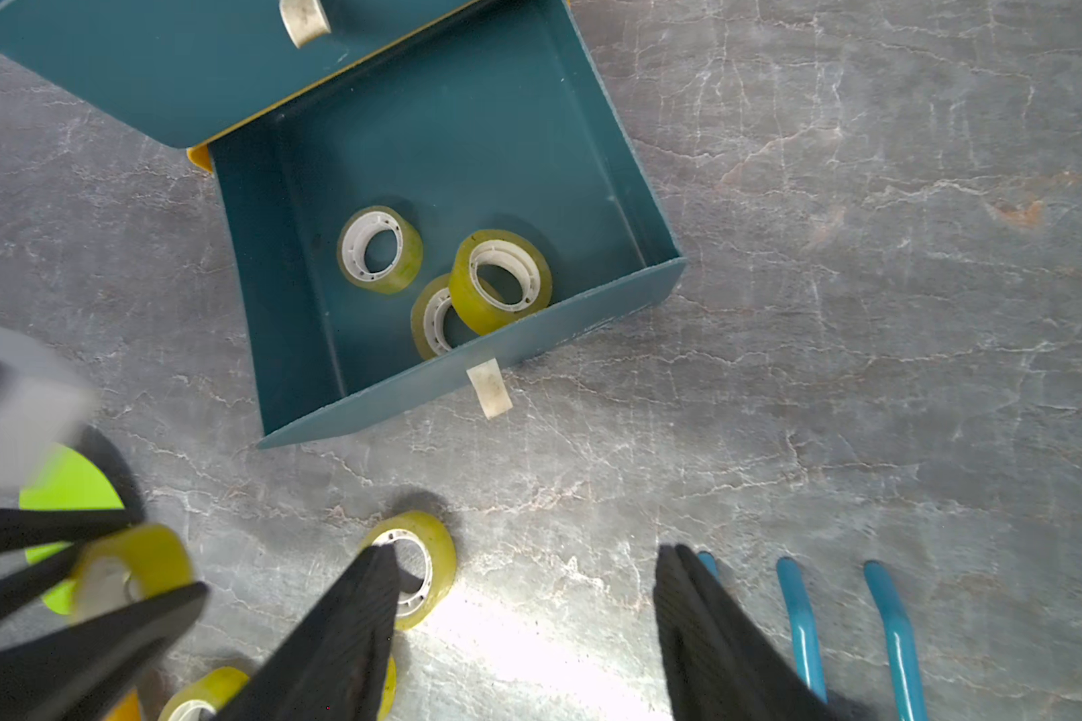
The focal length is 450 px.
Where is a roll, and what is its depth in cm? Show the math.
Position in the image: (377, 218)
Edge pixels: (339, 238), (422, 260)
Apparent size = sqrt((422 - 339)^2 + (260 - 238)^2) = 86 px
Physical size ≈ 4.7 cm
Depth = focal length * physical size / apparent size = 450 * 4.7 / 86 = 24.6 cm
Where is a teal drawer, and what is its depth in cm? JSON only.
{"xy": [471, 132], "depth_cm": 26.0}
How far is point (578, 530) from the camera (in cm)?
21.3
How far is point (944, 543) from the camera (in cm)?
18.4
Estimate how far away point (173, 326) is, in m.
0.28
